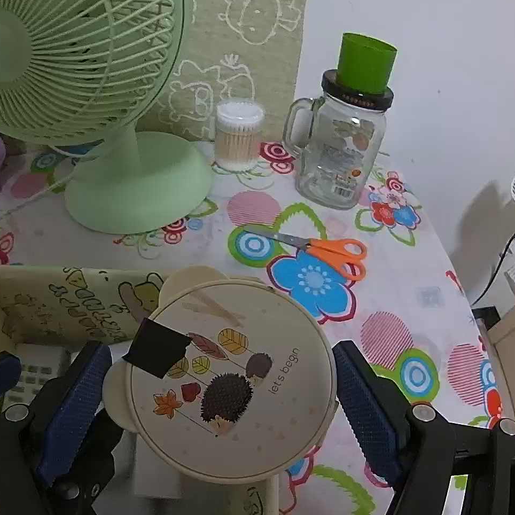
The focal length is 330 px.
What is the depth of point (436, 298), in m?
0.280
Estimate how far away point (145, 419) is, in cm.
9.8
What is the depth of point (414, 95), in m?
0.378
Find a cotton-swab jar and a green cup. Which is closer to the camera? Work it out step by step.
Cotton-swab jar: pixel (239, 120), depth ≈ 33.5 cm
Green cup: pixel (367, 60), depth ≈ 22.5 cm
Depths: 22.5 < 33.5
Closer to the camera: green cup
